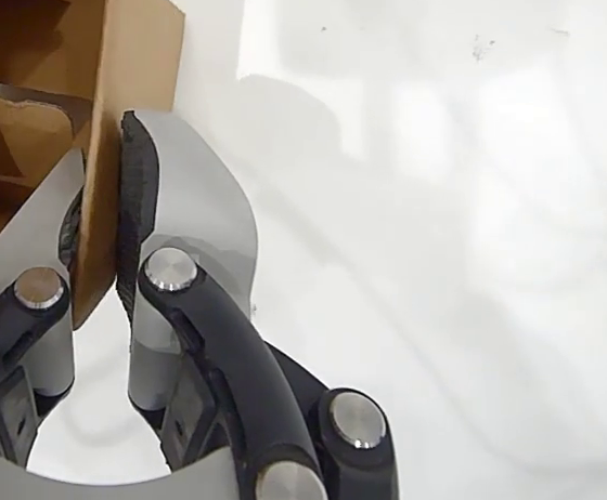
What's the as-the-crow-flies distance from point (94,216) to point (602,16) (m)? A rough figure will do. Answer in JSON. Answer: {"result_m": 0.15}
Between point (504,27) and point (64,432), how far is it (m)? A rough figure will do. Answer in JSON. Answer: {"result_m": 0.22}
whats closer to the camera point (398,78) or point (25,319)
Answer in JSON. Answer: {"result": "point (25,319)"}
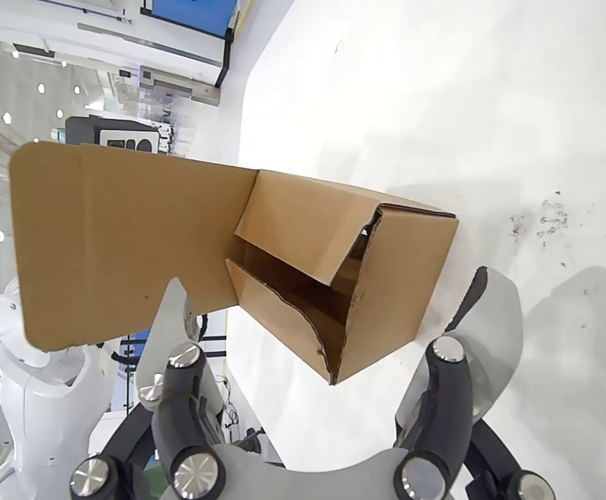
What's the as-the-crow-flies distance from point (490,466) to point (374,26) (m)? A rough figure will do. Answer in JSON. Answer: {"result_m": 0.31}
Between point (395,31) and point (519,429), how far is it (m)? A rough figure will do. Answer in JSON. Answer: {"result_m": 0.27}
whats closer to the camera point (519,429) or point (395,31)
Answer in JSON. Answer: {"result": "point (519,429)"}
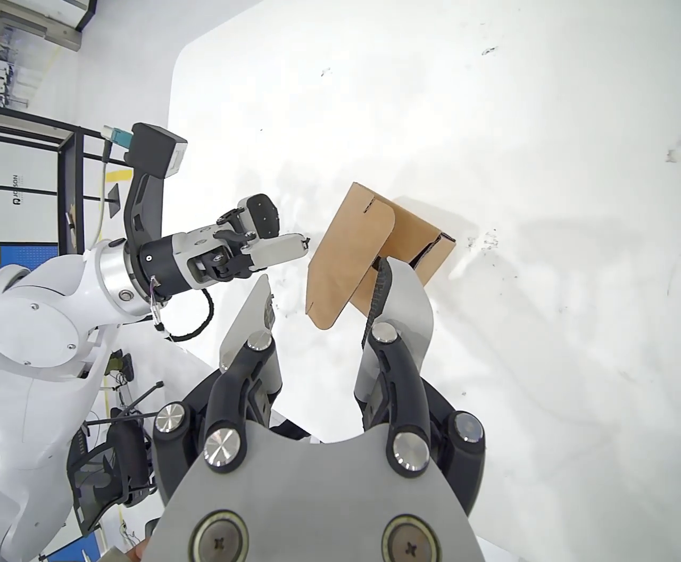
What's the as-the-crow-flies distance from point (269,158) to point (203,101) (m)? A rough figure will do. Answer in JSON. Answer: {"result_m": 0.21}
Between point (481,167) and point (484,399), how far is it (m)? A rough figure will do. Answer in JSON. Answer: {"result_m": 0.21}
whats closer to the camera point (269,158) or point (481,167)
Answer in JSON. Answer: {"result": "point (481,167)"}
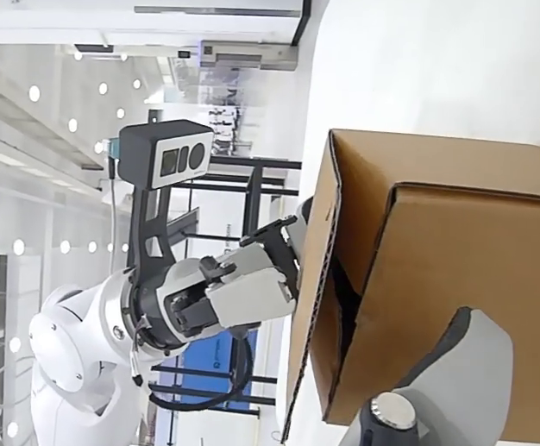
What's the as-the-crow-flies distance from point (140,218) to point (504,38) (m)? A rough figure will do. Answer in JSON. Answer: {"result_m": 0.22}
Between point (88,126) and point (94,377), how far is it (m)? A rough figure will do. Answer in JSON. Answer: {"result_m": 5.68}
whats closer to the camera point (504,38) or point (140,218)
Answer in JSON. Answer: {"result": "point (504,38)"}
